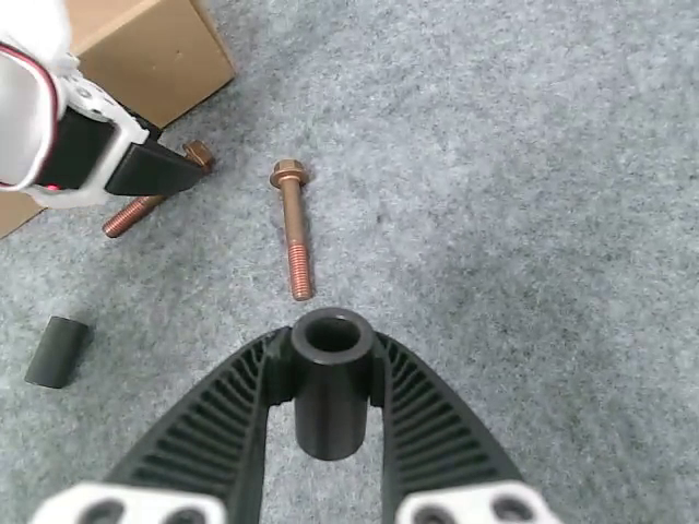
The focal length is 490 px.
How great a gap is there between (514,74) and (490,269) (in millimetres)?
109

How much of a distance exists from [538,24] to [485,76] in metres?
0.043

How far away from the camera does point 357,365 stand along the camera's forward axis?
115 millimetres

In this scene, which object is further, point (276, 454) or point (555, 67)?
point (555, 67)

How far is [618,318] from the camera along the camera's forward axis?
0.206 meters

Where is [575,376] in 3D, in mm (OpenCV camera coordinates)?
(93, 49, 202)

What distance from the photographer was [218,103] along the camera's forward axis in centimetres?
30.0

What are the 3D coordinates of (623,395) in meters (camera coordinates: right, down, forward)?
(0.109, 0.055, 0.195)

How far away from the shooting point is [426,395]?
0.340ft

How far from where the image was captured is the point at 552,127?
0.245m

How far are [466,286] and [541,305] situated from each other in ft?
0.105

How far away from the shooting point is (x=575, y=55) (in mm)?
258

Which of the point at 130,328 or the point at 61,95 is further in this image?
the point at 130,328

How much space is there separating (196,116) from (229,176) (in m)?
0.052

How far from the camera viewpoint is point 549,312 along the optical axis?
213 mm

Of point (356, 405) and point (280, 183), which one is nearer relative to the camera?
point (356, 405)

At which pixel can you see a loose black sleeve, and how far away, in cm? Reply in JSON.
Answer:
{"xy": [58, 349], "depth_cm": 24.4}

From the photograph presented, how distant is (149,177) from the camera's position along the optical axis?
0.725 feet
